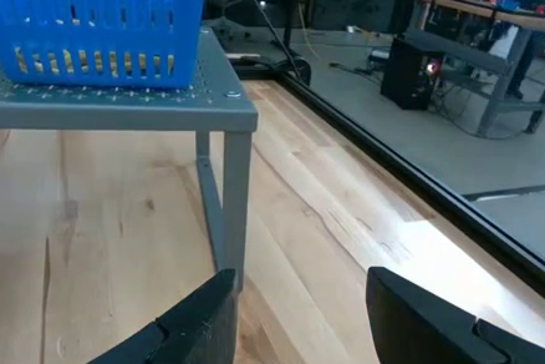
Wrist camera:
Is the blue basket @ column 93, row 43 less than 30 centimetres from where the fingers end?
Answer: Yes
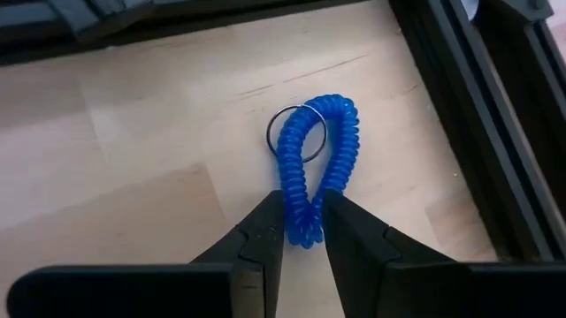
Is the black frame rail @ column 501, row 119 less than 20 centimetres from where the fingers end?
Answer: Yes
